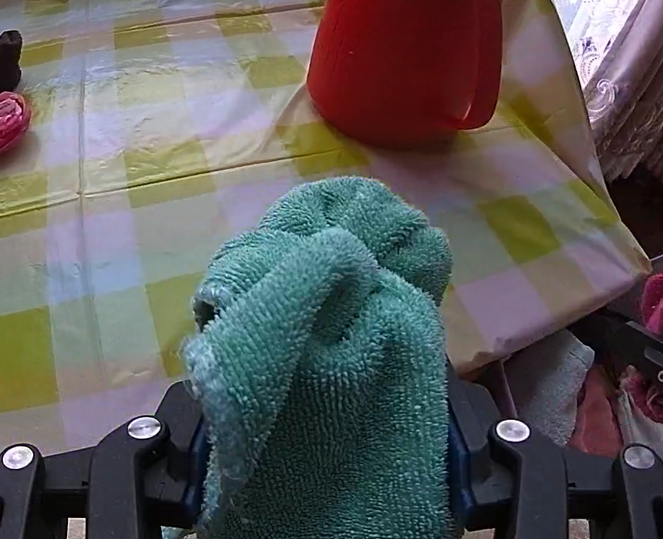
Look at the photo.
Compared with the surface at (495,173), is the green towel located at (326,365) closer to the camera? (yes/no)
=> yes
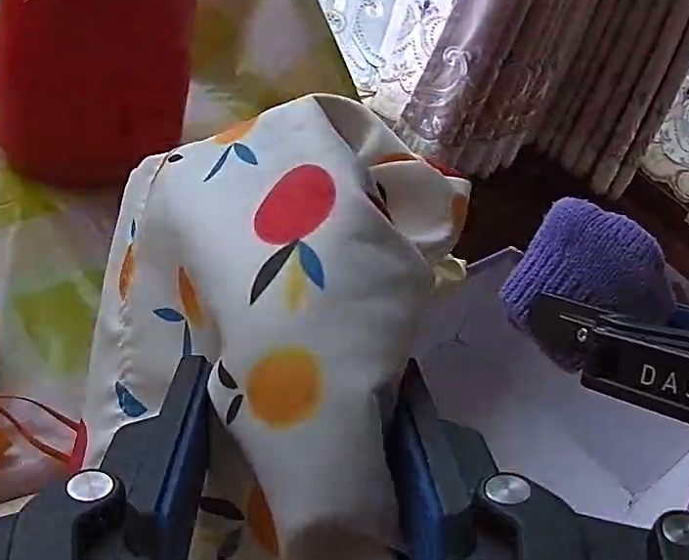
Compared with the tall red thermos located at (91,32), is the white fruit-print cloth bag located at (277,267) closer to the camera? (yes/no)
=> yes
